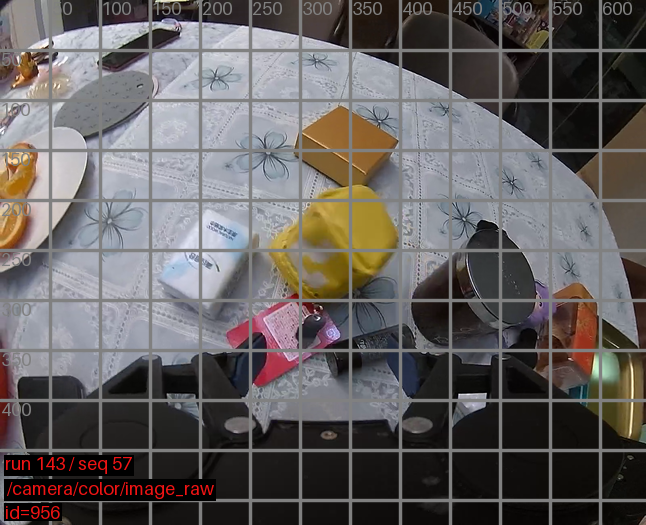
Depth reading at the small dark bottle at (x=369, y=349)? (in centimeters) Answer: around 22.8 centimetres
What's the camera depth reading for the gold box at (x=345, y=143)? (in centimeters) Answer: around 30.1 centimetres
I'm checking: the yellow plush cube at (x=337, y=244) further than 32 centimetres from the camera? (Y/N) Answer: N
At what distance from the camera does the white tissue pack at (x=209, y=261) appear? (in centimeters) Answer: around 21.7 centimetres
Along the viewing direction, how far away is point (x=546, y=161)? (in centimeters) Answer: around 54.3 centimetres
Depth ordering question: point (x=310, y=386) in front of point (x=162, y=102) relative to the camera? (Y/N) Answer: Y
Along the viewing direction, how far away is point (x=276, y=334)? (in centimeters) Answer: around 23.4 centimetres
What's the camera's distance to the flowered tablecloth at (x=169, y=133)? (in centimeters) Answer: around 29.4 centimetres
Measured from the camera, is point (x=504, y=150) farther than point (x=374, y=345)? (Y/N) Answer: Y
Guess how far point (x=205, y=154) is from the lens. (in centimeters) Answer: around 29.4 centimetres
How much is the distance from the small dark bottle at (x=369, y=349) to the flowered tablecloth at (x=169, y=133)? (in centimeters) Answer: around 31.9 centimetres
